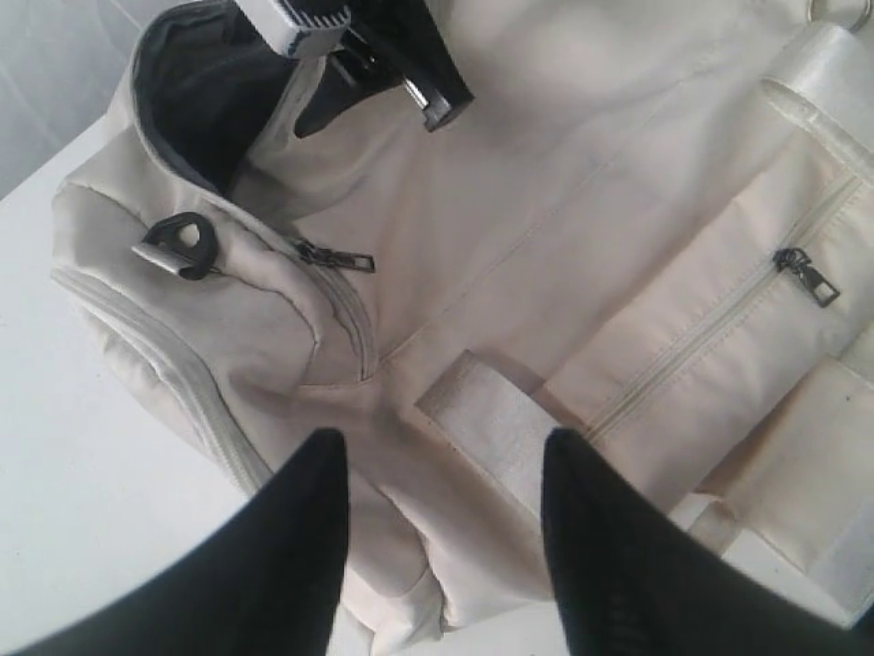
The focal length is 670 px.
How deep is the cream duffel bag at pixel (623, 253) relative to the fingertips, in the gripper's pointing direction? ~23.9 cm
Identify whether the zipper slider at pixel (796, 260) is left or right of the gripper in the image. right
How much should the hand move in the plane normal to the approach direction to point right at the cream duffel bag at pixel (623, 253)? 9.7 cm to the right, 3.1 cm down
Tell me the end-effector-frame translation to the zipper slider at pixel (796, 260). 17.0 cm to the right, 2.5 cm down, 20.8 cm forward
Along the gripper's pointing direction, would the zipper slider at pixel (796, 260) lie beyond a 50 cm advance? no
